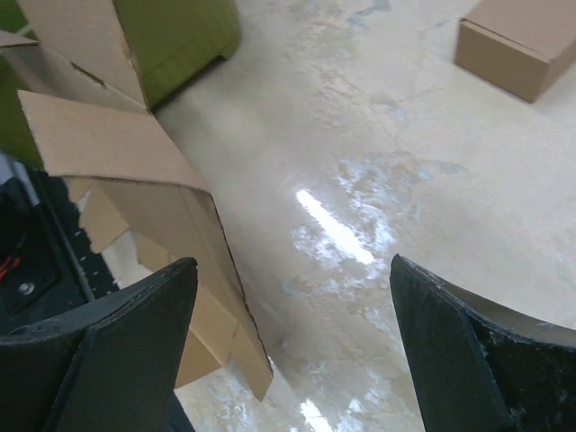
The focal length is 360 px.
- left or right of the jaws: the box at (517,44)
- Right
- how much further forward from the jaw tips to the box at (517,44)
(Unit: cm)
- 23.0 cm
